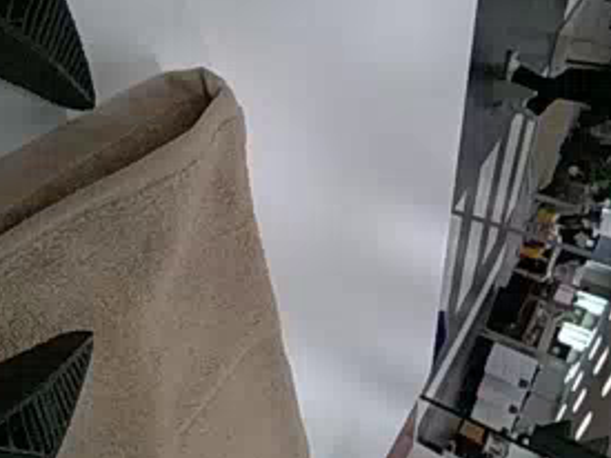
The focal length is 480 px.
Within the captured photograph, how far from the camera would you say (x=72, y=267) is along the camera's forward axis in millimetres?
183

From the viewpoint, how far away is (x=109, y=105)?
0.188 meters

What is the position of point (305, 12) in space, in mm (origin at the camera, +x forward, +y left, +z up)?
(277, 0, 126)

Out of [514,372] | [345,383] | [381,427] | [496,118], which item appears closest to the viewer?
[345,383]

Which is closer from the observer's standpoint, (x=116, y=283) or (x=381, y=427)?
(x=116, y=283)

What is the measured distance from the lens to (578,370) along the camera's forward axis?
8.950 metres

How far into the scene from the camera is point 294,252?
361mm

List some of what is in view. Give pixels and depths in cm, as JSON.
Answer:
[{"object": "brown towel", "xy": [187, 290], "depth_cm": 26.5}, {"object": "white table", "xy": [343, 156], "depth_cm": 37.9}]

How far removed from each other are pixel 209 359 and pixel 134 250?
0.118 metres

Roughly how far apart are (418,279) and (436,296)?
0.537 feet

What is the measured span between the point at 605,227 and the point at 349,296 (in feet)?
36.043

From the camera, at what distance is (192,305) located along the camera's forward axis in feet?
0.898

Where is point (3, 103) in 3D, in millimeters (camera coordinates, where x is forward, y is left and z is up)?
(153, 100, 42)

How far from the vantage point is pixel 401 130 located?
0.462 meters

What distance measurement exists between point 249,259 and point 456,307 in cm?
596.8

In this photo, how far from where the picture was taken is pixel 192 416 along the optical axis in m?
0.310

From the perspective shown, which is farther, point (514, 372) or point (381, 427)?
point (514, 372)

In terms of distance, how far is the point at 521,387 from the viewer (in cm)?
845.9
